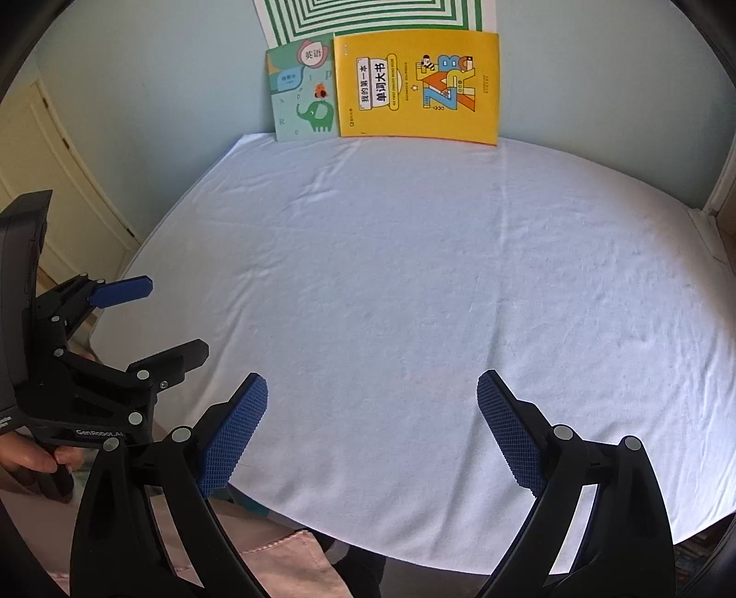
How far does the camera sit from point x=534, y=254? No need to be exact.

roughly 0.31 m

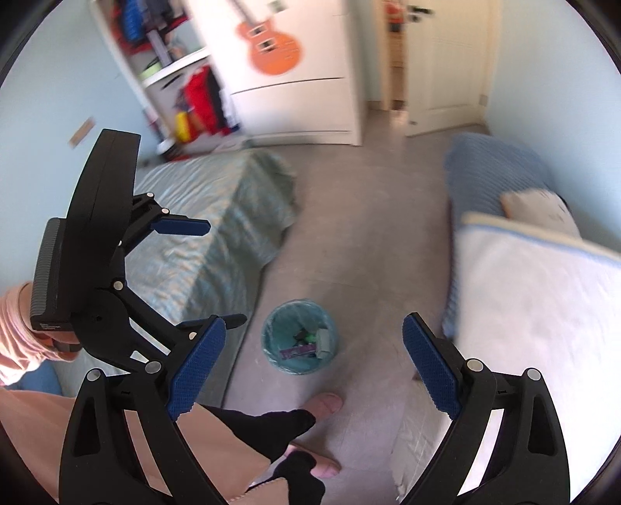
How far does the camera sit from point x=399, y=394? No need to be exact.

roughly 0.76 m

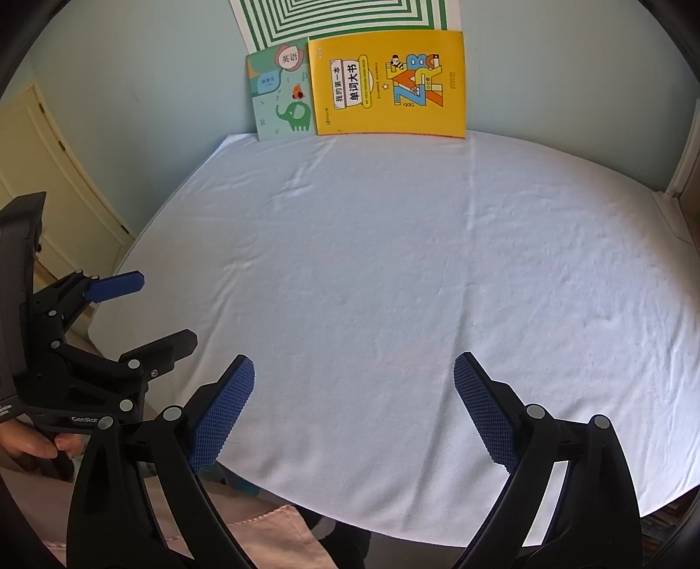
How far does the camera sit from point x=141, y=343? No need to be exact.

roughly 0.32 m

